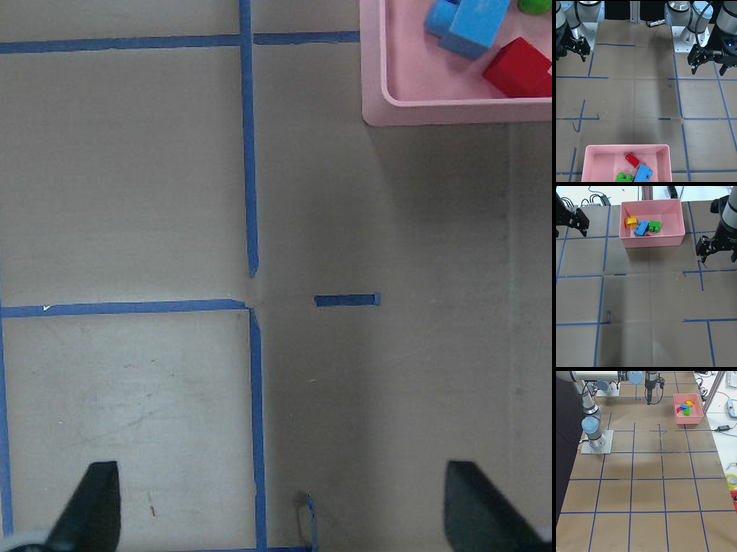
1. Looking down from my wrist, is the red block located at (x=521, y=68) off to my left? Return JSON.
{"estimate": false}
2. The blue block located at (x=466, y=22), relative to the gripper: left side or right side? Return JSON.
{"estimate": "right"}
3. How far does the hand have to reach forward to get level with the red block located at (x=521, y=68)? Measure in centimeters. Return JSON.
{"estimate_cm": 31.7}
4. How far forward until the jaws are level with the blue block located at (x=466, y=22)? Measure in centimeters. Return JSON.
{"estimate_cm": 31.6}
